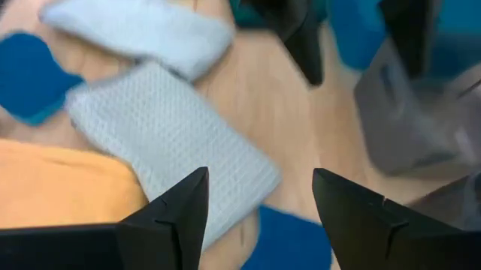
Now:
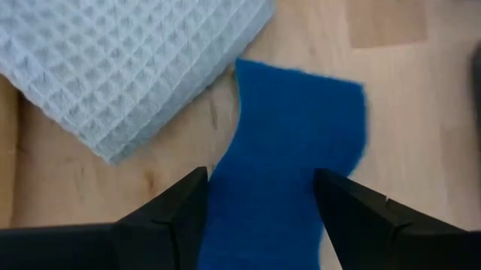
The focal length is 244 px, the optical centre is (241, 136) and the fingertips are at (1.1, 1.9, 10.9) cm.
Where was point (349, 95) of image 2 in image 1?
[320, 234]
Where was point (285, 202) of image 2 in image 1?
out of view
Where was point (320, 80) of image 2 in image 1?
[304, 222]
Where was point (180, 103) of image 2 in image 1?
[224, 230]
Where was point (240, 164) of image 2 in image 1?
out of view
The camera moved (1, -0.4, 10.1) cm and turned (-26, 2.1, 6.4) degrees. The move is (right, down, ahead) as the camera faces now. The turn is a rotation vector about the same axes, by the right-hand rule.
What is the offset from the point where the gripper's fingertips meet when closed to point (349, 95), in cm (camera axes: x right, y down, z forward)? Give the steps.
Match in image 1: (320, 234)
Lens distortion: small
Corrected for the turn = (320, 234) rotated by (26, -2.1, -6.4) degrees = (309, 110)
Disparity in x = 309 - 349 = -40 px
Pixels from centre = 309 - 241 = 68 px
Depth = (focal length * move right - pixels from centre * move ahead) / disparity = (244 * 1 - 68 * 10.1) / (-40) = (244 - 686.8) / (-40) = -442.8 / (-40) = 11.1 cm
Right of the camera = (x - centre x) * depth / focal length = (349 - 241) * 11.1 / 244 = 4.9 cm
Down from the camera = (y - centre y) * depth / focal length = (95 - 136) * 11.1 / 244 = -1.9 cm
Offset = (right, down, depth) - fingertips = (4.9, -1.9, 11.1) - (1.1, 1.9, 10.9) = (3.8, -3.8, 0.2) cm
Would closing now pinch that exact spot? no
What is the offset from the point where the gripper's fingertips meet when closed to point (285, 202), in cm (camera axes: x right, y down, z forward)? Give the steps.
Match in image 1: out of view, so can't triangulate
Depth: about 11.7 cm
Right of the camera = (x - centre x) * depth / focal length = (285 - 241) * 11.7 / 244 = 2.1 cm
Down from the camera = (y - centre y) * depth / focal length = (202 - 136) * 11.7 / 244 = 3.2 cm
Offset = (right, down, depth) - fingertips = (2.1, 3.2, 11.7) - (1.1, 1.9, 10.9) = (1.0, 1.3, 0.8) cm
Would closing now pinch that exact spot? maybe
